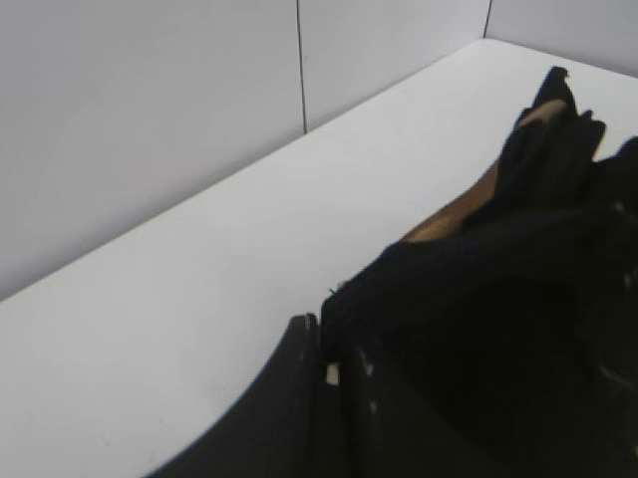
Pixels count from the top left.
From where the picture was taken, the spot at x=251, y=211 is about 19.1 in away.
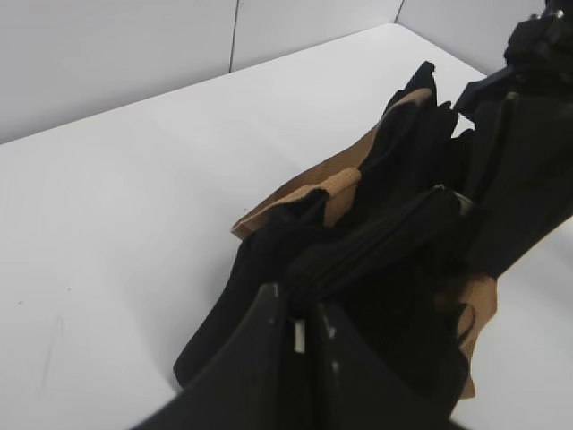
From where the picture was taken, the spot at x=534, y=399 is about 15.1 in away.
